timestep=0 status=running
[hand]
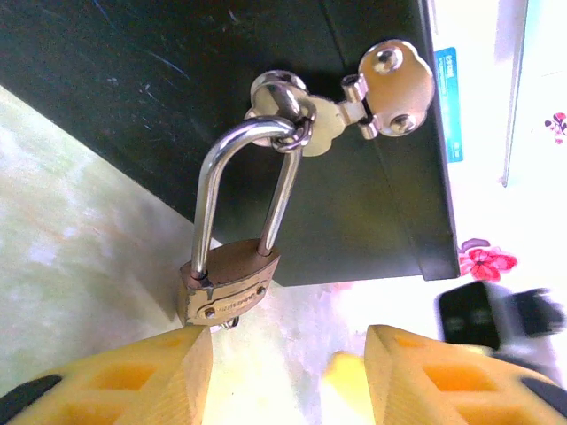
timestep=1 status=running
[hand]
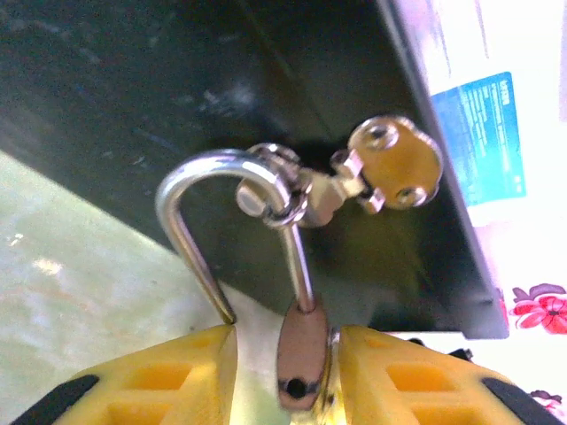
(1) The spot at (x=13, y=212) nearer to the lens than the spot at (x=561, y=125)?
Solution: yes
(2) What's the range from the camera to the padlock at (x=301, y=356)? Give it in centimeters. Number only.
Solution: 8.2
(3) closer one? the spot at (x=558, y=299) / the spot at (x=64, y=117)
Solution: spot at (x=64, y=117)
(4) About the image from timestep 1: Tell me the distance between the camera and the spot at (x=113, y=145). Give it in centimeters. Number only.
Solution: 7.3
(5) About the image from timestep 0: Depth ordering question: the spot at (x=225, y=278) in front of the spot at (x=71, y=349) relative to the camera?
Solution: no
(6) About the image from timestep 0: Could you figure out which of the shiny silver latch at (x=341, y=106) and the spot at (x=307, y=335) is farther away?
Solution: spot at (x=307, y=335)
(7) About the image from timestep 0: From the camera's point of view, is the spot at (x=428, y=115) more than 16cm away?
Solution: no
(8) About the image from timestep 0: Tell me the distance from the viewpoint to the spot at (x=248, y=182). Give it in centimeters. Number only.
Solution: 10.7
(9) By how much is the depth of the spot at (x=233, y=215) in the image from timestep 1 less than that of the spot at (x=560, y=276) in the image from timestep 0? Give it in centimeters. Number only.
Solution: 50.5
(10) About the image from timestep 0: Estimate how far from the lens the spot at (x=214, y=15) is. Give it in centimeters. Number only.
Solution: 6.4
